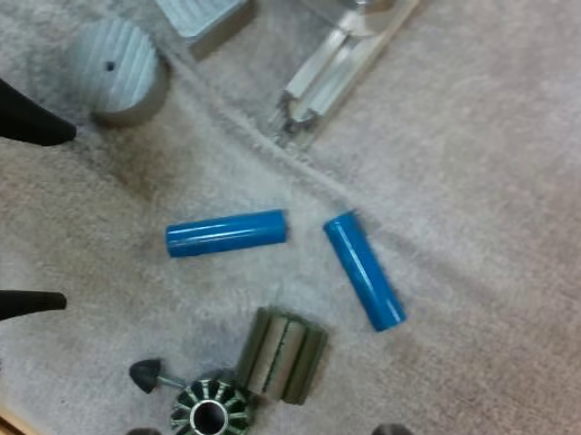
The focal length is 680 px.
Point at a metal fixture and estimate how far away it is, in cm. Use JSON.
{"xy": [212, 409], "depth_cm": 34.5}
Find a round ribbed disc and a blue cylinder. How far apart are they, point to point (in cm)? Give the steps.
Round ribbed disc: at (120, 81), depth ≈ 36.0 cm
Blue cylinder: at (345, 230), depth ≈ 35.8 cm
Gap in the image plane ≈ 14.2 cm
Depth gap = 36.0 − 35.8 = 0.2 cm
Distance = √(gap in the image plane² + depth gap²) = √(14.2² + 0.2²) = 14.2 cm
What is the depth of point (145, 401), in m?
0.386
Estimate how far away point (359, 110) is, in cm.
37.2
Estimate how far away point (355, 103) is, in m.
0.372
